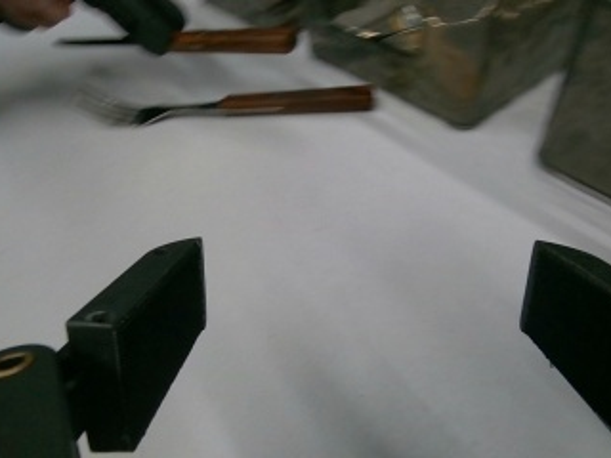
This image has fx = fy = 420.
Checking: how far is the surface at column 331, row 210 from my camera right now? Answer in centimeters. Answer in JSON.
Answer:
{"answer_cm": 20.1}
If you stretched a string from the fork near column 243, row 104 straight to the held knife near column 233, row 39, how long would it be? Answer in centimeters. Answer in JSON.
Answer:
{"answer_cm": 4.2}
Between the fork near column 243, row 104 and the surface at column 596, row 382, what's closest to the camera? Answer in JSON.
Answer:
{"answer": "surface at column 596, row 382"}
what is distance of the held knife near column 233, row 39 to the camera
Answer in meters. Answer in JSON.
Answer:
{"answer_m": 0.233}
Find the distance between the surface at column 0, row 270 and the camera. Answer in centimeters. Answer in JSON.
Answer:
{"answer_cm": 21.3}
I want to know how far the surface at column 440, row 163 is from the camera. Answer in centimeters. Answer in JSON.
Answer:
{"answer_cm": 21.0}
